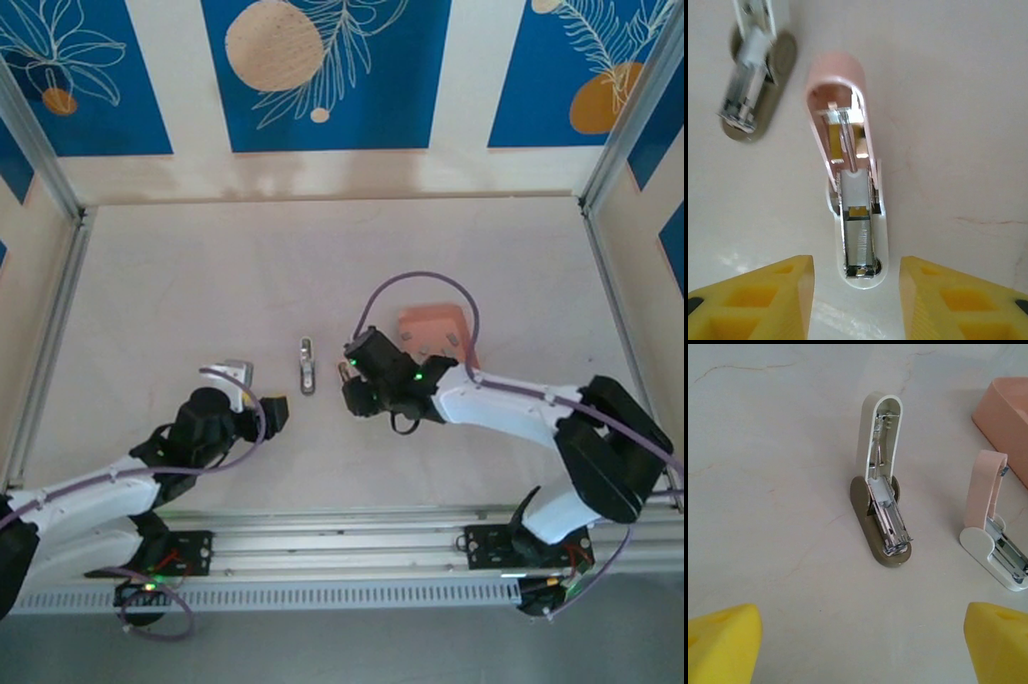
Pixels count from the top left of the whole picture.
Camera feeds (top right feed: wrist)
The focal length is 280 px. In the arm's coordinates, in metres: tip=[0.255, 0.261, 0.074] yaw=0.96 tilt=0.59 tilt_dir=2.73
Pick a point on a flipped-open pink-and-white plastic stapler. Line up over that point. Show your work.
Flipped-open pink-and-white plastic stapler: at (858, 234)
Where the gripper would land: (868, 248)
Error right in the image ≈ -0.005 m
Error up in the image ≈ 0.007 m
Image right, in the arm's axes = (cos(yaw), sin(yaw)) = (cos(0.96), sin(0.96)) = (0.574, 0.819)
Image up, in the arm's axes = (-sin(yaw), cos(yaw)) = (-0.819, 0.574)
Move = error right × image right + error up × image up = -0.005 × (0.574, 0.819) + 0.007 × (-0.819, 0.574) = (-0.009, 0.000) m
Target = tip + move = (0.255, 0.261) + (-0.009, 0.000) = (0.246, 0.261) m
Distance to move = √((-0.009)² + 0.000²) = 0.009 m
Lined up to begin with (within 0.02 m)? 0.009 < 0.02, so yes
